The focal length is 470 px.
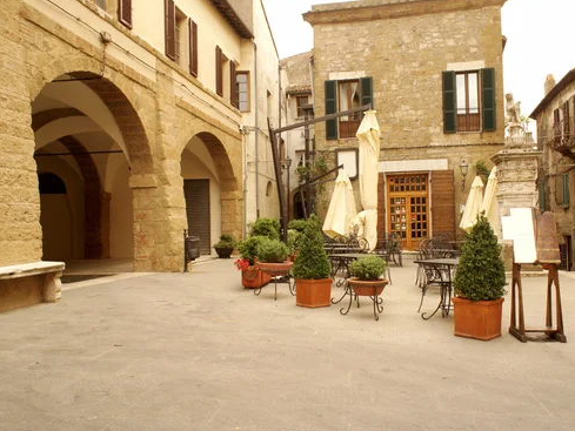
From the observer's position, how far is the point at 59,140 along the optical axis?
14.3 metres

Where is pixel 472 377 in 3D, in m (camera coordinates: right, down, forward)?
(1.43, 1.26, 3.55)

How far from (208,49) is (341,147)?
5.69m

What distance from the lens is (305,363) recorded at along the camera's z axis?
392 centimetres

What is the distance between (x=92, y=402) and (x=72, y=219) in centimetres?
1403

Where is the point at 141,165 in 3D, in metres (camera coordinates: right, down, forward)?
(-3.21, -1.12, 10.51)

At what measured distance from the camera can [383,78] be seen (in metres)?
16.4

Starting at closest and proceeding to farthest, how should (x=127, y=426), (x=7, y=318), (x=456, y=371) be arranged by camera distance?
(x=127, y=426) < (x=456, y=371) < (x=7, y=318)

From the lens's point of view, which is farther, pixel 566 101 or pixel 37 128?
pixel 566 101

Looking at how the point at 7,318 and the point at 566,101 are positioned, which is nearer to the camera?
the point at 7,318

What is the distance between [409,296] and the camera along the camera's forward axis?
7.30 m

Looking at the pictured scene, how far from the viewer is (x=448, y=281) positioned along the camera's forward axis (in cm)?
584

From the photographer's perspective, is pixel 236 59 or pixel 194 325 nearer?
pixel 194 325

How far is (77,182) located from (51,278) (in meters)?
10.1

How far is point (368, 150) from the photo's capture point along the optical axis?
1055 centimetres

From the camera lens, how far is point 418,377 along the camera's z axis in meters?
3.56

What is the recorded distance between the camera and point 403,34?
16.3 m

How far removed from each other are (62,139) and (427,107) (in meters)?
11.8

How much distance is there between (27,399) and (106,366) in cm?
73

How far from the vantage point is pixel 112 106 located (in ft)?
31.9

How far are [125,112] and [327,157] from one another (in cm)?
855

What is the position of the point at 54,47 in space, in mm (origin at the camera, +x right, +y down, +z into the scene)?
(-3546, -2567, 7348)

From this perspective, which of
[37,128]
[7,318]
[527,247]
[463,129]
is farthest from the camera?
[463,129]
